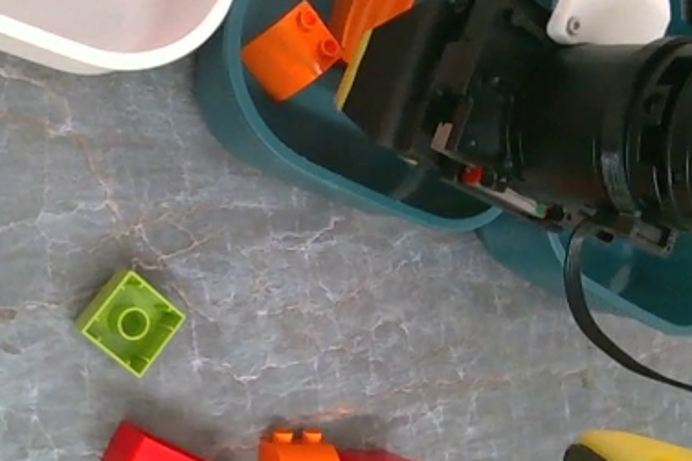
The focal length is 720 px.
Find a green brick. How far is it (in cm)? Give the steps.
Pixel: (129, 318)
Edges: (97, 294), (163, 346)
Apparent span = sqrt((163 - 97)^2 + (346 - 294)^2) = 84 px
True span: about 3.5 cm
Depth = focal length * true span / apparent span = 720 * 3.5 / 84 = 30.0 cm
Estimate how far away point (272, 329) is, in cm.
34.9
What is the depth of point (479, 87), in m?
0.236
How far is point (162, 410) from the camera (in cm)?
32.0
